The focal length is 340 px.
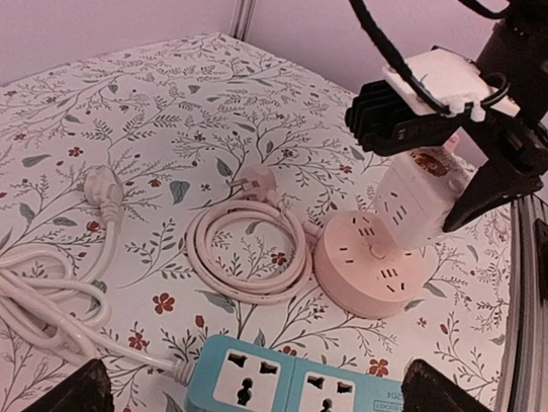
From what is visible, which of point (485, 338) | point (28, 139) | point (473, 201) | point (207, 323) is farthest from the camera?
point (28, 139)

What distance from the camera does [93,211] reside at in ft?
0.89

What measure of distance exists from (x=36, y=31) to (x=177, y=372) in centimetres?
50.1

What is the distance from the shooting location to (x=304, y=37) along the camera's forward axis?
698 millimetres

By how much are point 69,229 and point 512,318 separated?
17.80 inches

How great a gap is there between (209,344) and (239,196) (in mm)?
169

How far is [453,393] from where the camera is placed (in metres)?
0.07

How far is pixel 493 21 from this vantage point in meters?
0.47

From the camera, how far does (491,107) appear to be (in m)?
0.15

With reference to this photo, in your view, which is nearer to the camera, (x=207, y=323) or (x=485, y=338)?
(x=207, y=323)

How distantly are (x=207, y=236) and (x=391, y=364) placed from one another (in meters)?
0.18

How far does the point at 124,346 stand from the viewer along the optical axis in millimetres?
191

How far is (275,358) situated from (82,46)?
1.792 feet

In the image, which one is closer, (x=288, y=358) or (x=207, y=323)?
(x=288, y=358)

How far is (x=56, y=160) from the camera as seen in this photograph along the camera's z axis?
302 mm

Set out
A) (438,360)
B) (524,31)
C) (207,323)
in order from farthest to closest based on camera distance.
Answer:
(438,360) → (207,323) → (524,31)

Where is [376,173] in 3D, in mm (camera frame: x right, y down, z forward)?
(133, -42, 434)

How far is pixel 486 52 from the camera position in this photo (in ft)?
0.55

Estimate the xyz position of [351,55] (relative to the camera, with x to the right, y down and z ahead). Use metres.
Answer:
(0.164, -0.314, 0.662)

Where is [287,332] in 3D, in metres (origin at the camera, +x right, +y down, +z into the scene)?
(0.011, 0.093, 0.241)

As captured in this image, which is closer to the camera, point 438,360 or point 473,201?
point 473,201

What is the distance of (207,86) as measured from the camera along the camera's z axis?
0.49 m

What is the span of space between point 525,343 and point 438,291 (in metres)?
0.13
